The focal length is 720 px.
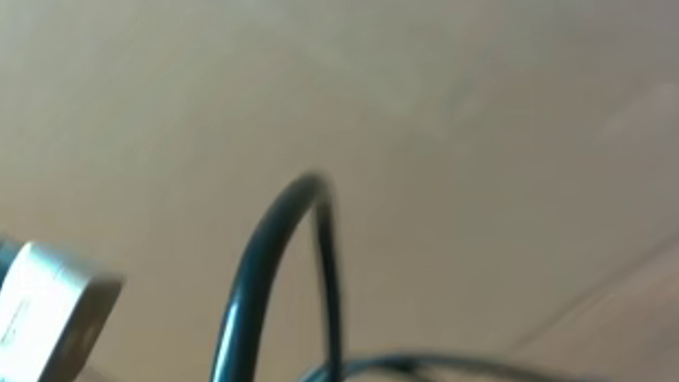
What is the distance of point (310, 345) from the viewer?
2.862 ft

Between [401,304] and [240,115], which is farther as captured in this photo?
[401,304]

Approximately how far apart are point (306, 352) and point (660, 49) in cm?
50.5

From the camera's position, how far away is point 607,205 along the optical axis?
67.4 centimetres

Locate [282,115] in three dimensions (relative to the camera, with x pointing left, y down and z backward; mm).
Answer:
(58, -73, -706)

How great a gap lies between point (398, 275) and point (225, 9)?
0.328m

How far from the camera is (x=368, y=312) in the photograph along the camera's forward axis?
824 mm

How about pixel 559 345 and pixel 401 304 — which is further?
pixel 401 304

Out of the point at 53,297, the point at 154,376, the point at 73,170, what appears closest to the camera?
the point at 53,297

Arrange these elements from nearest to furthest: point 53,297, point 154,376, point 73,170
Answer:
1. point 53,297
2. point 73,170
3. point 154,376

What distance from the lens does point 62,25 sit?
2.347ft

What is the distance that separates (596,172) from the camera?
0.659 metres

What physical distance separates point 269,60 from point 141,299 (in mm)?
412

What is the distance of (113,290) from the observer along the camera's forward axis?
225 mm

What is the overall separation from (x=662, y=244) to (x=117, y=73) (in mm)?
542

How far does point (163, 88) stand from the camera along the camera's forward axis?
2.380ft

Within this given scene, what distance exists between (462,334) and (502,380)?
66mm

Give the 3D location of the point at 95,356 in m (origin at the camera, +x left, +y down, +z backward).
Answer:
(0.372, 0.252, -1.033)

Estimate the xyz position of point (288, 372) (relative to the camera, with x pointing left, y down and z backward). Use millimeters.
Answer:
(67, 237, -919)

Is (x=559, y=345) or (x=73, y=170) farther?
(x=73, y=170)

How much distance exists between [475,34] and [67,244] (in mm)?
584

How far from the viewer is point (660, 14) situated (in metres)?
0.580

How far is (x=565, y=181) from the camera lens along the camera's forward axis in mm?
671
